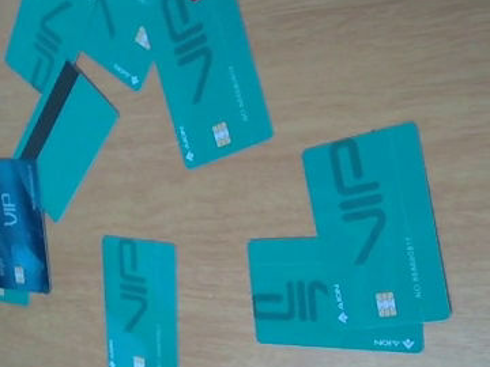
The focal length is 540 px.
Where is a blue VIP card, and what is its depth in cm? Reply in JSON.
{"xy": [8, 180], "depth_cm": 34.0}
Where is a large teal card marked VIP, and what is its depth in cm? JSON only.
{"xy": [139, 268], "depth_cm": 30.3}
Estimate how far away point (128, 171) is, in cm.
29.5
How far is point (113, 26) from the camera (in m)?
0.283
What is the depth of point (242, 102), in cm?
25.6
